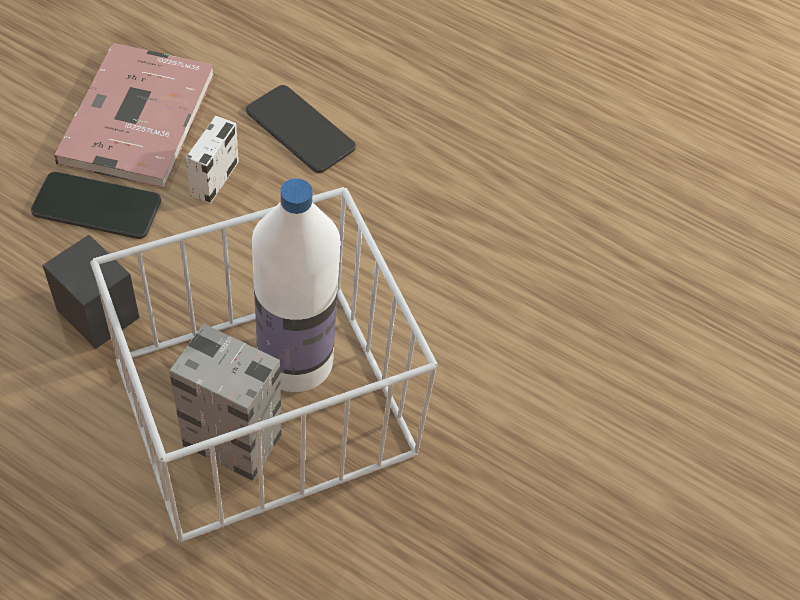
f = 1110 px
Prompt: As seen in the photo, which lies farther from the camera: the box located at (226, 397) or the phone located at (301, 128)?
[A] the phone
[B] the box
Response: A

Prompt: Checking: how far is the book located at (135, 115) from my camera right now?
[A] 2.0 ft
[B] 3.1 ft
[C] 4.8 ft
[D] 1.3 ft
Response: C

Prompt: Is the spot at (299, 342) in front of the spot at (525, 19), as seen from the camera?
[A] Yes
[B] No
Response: A

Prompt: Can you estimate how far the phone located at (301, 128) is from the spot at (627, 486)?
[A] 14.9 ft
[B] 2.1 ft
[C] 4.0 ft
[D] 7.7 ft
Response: B

